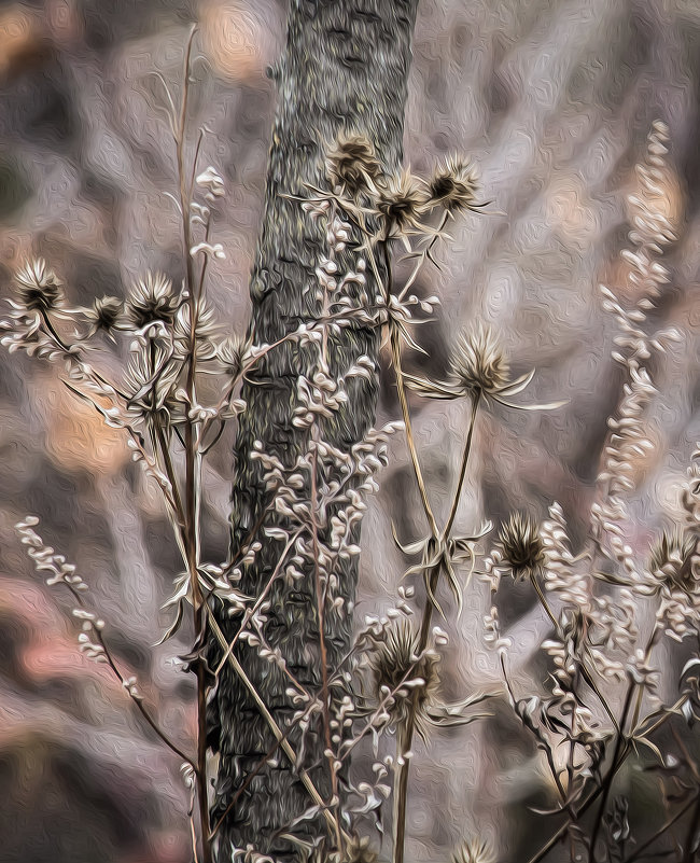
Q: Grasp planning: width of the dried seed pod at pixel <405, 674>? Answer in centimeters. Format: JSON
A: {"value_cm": 1.7}
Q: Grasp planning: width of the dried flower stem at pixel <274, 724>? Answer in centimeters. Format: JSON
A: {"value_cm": 0.2}
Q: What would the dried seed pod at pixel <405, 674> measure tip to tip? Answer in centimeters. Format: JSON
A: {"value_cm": 3.1}
